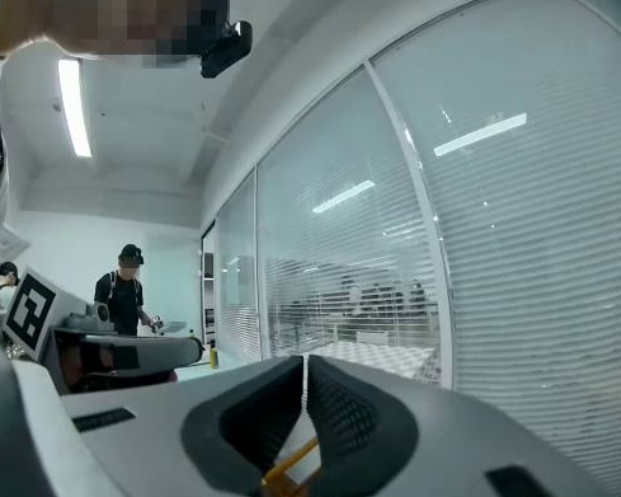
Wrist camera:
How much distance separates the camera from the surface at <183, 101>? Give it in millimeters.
approximately 1699 millimeters
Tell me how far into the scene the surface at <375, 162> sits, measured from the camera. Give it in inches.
approximately 27.8 inches
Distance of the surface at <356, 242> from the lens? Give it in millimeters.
approximately 739 millimeters
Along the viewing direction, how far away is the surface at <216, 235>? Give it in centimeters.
approximately 212.0 centimeters
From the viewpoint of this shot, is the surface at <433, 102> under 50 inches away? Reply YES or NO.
YES
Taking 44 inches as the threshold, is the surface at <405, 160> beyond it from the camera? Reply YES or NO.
NO
